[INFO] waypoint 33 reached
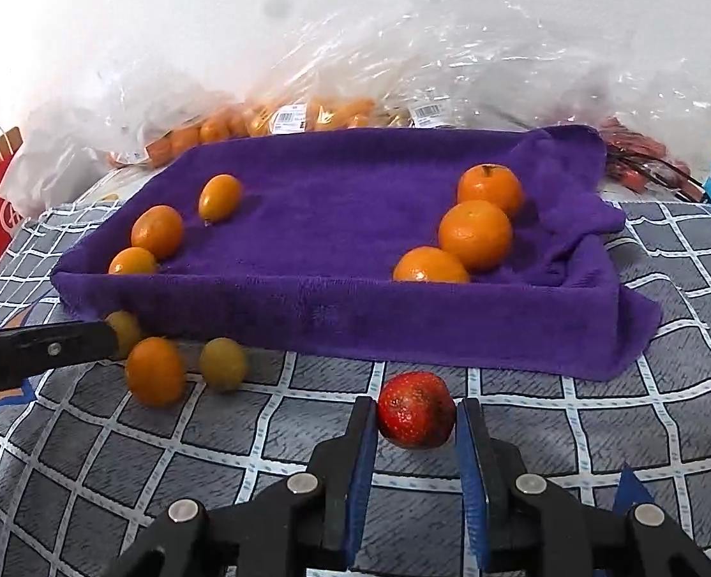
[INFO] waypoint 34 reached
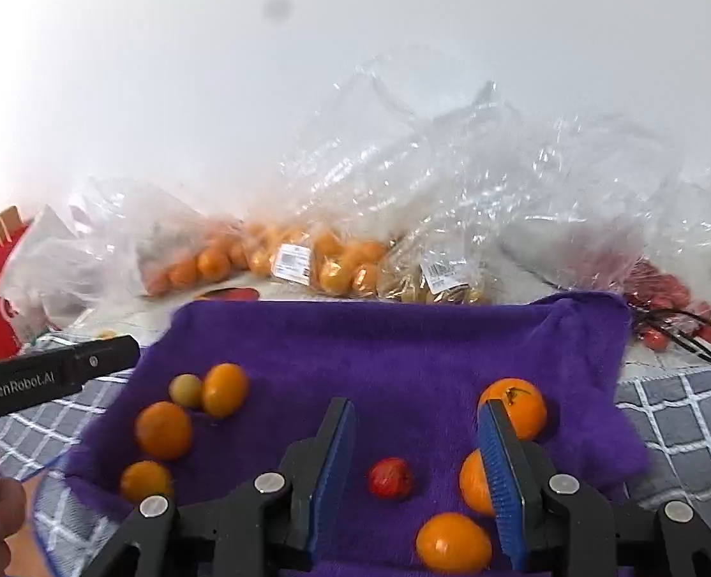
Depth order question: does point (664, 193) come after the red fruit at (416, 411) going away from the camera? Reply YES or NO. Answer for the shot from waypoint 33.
YES
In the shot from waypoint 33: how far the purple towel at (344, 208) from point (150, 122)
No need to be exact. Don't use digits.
thirty centimetres
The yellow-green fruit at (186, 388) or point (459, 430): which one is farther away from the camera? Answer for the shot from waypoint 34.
the yellow-green fruit at (186, 388)
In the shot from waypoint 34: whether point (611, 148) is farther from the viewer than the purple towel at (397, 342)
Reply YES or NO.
NO
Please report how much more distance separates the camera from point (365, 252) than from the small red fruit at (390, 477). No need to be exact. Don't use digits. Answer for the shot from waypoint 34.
twenty centimetres
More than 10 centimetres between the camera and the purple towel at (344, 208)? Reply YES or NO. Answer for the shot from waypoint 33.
YES
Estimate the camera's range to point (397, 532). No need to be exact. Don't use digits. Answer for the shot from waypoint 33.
eleven centimetres
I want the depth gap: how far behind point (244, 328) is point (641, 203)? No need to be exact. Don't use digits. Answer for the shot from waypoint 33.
six centimetres
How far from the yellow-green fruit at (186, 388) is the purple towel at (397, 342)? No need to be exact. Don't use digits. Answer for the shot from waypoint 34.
seventeen centimetres
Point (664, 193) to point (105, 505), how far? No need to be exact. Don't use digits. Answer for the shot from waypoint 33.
forty-four centimetres
